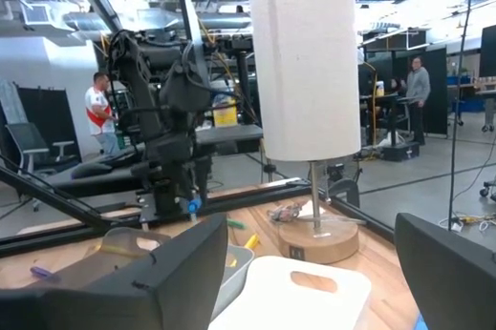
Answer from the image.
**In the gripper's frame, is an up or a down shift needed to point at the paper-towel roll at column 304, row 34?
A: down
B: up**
B

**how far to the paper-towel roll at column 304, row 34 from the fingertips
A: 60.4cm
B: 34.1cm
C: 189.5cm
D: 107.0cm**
B

